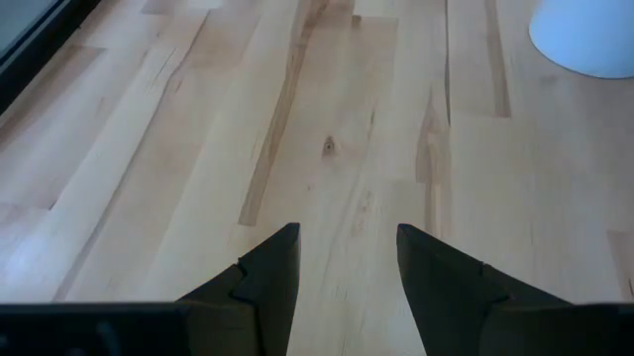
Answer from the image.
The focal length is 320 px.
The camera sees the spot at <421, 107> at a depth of 244 millimetres.
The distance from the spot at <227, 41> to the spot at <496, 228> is 271 millimetres.
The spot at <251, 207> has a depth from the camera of 210 millimetres.
